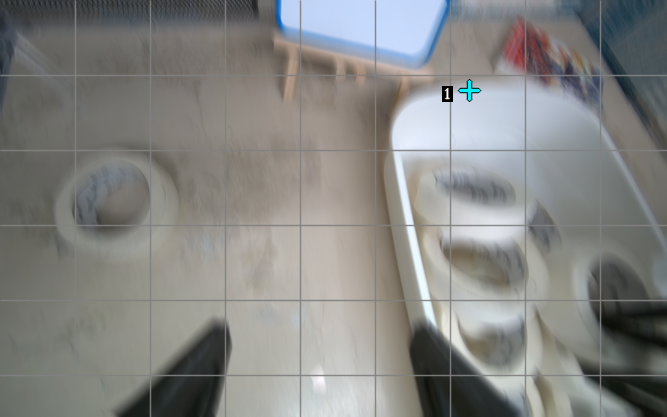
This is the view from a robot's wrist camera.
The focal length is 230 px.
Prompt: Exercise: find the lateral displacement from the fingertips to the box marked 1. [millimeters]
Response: right: 191 mm

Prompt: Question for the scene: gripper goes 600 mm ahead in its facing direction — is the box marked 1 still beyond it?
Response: no

